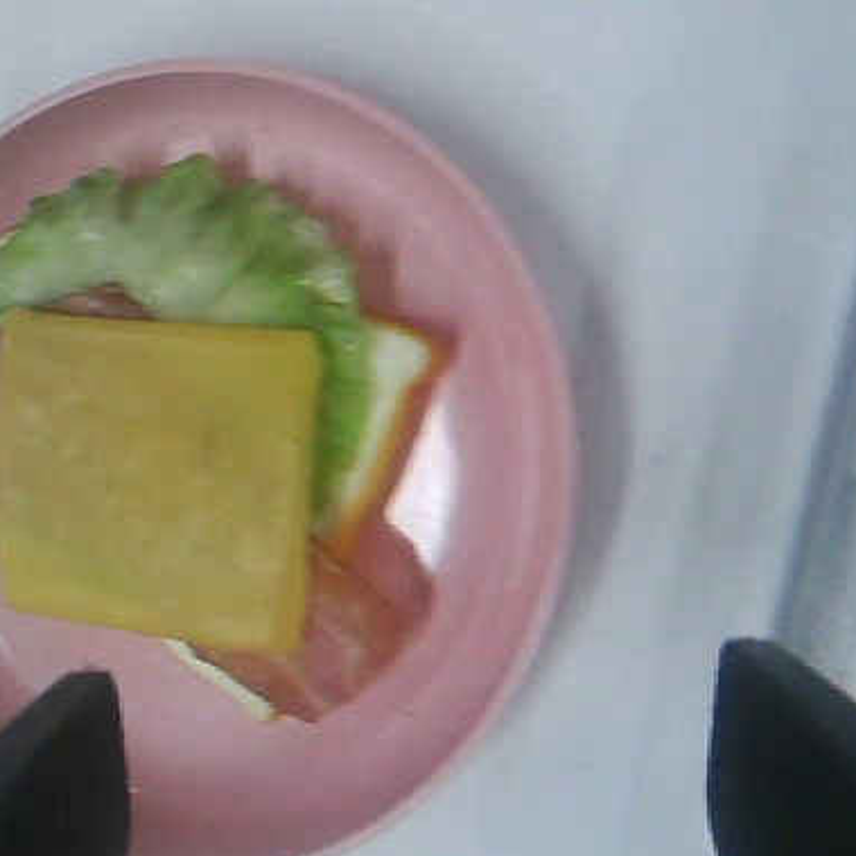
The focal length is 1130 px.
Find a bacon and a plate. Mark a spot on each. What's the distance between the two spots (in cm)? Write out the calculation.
Bacon: pixel (353, 626), depth ≈ 27.6 cm
Plate: pixel (242, 796), depth ≈ 30.6 cm
Gap across the image ≈ 5.9 cm
Depth gap = 30.6 - 27.6 = 3.0 cm
Straight-line distance = √(gap across the image² + depth gap²) = √(5.9² + 3.0²) = 6.6 cm
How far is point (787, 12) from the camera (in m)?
0.274
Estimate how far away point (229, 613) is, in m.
0.273
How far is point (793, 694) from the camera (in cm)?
10.4
